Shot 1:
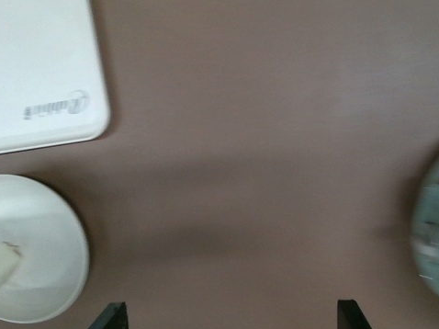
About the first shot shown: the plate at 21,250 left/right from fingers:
left by 30.2 cm
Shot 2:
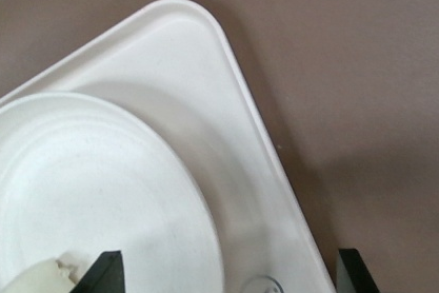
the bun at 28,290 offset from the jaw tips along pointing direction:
6.7 cm
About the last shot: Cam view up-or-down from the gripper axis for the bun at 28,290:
down
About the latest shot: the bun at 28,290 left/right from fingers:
left by 12.2 cm
